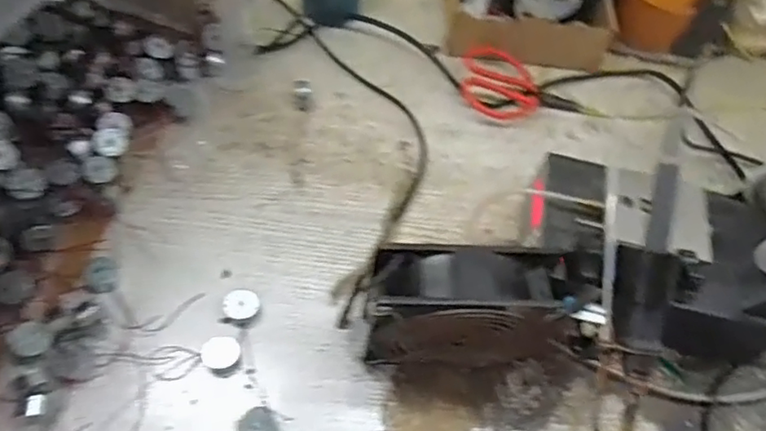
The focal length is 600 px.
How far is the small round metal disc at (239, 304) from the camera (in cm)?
45.0
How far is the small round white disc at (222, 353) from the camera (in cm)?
43.2
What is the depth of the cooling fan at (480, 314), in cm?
40.7
